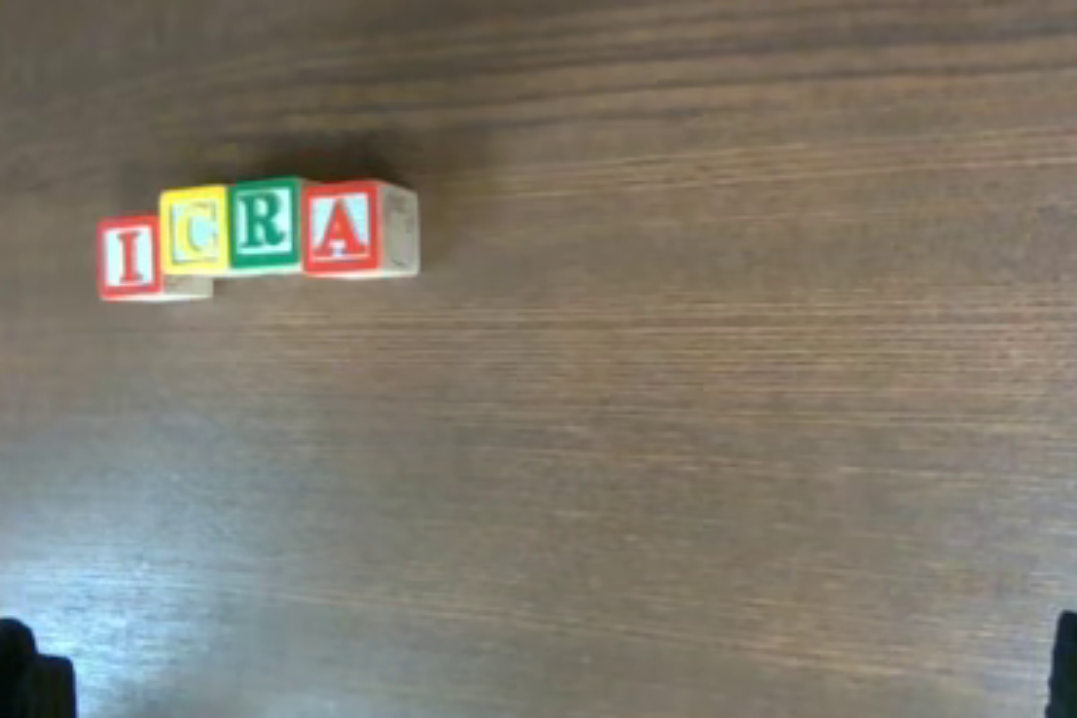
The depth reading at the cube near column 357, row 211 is 31.5 centimeters.
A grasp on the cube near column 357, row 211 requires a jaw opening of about 3.8 centimeters.
